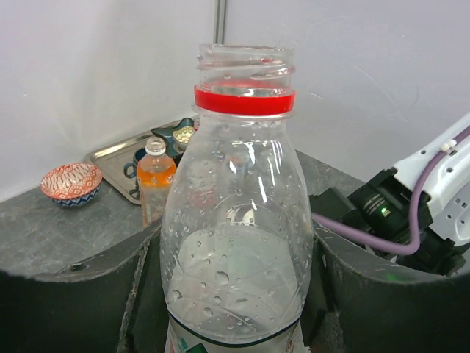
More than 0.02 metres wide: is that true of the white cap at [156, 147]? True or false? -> true
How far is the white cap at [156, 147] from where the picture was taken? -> 452 millimetres
